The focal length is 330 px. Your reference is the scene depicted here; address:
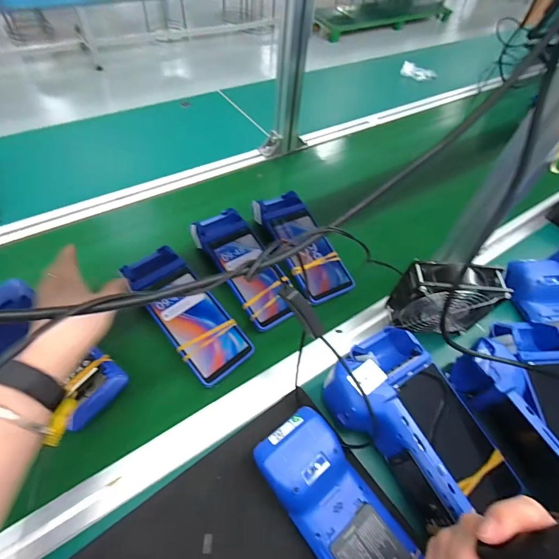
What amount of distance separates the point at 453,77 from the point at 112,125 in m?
1.118

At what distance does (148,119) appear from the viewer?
808mm

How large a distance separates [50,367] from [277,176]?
608 millimetres

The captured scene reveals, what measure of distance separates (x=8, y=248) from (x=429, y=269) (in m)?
0.661

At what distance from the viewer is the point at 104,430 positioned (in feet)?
1.262

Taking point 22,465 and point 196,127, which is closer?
point 22,465

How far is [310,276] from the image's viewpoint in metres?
0.510

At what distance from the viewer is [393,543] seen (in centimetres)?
31.4

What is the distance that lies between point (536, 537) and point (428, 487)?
0.535 feet

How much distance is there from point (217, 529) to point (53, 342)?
24.3cm

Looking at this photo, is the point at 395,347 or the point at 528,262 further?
the point at 528,262

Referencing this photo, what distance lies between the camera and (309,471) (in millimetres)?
317

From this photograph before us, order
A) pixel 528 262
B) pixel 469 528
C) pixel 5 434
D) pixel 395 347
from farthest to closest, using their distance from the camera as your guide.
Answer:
1. pixel 528 262
2. pixel 395 347
3. pixel 5 434
4. pixel 469 528

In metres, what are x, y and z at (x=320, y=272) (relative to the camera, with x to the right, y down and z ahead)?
(0.065, -0.011, 0.518)

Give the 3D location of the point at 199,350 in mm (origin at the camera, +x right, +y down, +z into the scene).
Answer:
(-103, 92, 425)

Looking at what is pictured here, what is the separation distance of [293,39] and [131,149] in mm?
479

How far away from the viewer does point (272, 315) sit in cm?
46.8

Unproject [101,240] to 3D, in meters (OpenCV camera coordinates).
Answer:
(-0.330, -0.073, 0.609)

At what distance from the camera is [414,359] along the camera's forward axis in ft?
1.371

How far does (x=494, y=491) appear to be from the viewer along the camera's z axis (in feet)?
1.368

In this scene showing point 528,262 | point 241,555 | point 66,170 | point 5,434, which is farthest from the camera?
point 66,170

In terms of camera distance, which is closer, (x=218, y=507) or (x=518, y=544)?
(x=518, y=544)

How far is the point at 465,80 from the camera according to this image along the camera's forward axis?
3.678ft
